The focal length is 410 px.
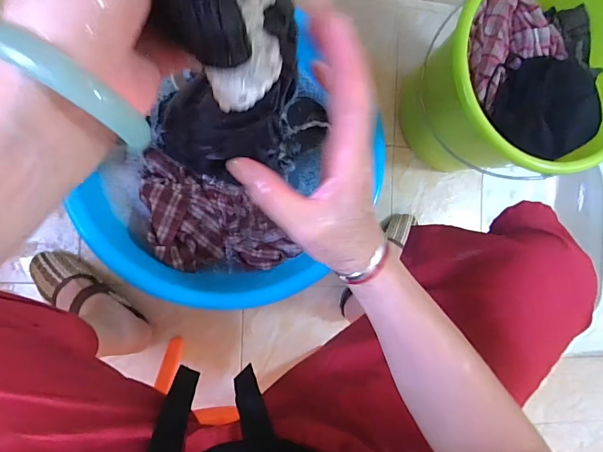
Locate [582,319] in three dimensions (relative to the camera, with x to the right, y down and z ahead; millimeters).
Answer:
(278, 92, 399)

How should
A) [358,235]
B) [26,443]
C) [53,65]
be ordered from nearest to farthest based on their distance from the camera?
1. [53,65]
2. [358,235]
3. [26,443]

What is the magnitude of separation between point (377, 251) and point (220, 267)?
0.49 metres

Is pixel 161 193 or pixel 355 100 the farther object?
pixel 161 193

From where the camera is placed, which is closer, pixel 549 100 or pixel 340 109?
pixel 340 109

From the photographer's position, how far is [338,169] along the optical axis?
24.7 cm

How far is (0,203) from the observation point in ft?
0.52

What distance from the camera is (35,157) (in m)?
0.16

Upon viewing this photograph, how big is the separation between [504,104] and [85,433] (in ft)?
2.11

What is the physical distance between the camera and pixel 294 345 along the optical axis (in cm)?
81.5

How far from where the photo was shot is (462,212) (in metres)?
0.87

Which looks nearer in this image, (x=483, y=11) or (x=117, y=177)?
(x=483, y=11)

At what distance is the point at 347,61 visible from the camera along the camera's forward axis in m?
0.21

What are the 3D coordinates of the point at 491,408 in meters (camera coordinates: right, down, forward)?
(0.142, 0.136, 0.304)

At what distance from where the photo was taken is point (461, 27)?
0.57 metres

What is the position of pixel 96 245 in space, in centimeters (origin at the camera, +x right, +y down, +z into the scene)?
(-30.2, 2.9, 62.3)

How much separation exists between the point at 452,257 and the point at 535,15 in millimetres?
391

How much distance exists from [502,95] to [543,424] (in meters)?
0.77

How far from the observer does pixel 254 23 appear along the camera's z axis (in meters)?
0.21

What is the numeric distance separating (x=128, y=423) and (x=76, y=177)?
0.34m

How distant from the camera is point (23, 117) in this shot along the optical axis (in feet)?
0.48

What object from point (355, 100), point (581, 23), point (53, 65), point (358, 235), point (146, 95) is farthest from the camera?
point (581, 23)

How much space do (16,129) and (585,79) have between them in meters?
0.72
